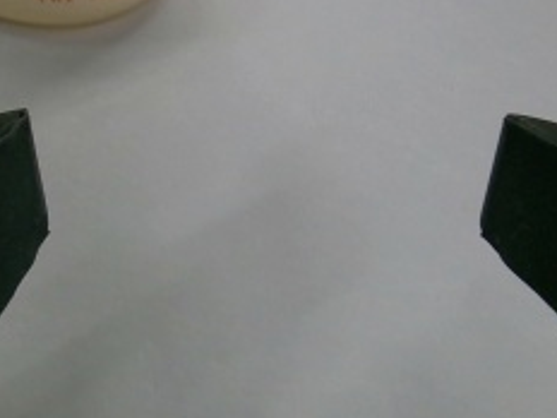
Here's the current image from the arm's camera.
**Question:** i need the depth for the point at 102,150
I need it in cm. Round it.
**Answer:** Looks like 17 centimetres.

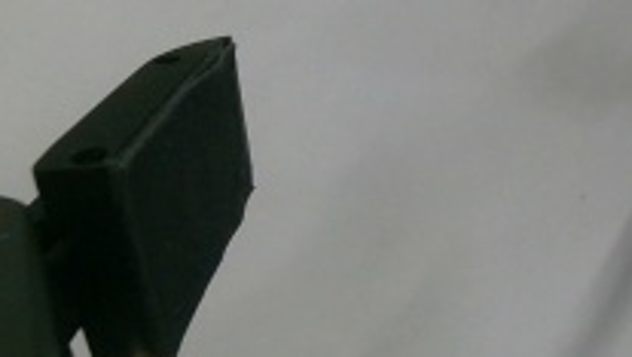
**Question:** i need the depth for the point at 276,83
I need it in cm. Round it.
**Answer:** Looks like 24 centimetres.

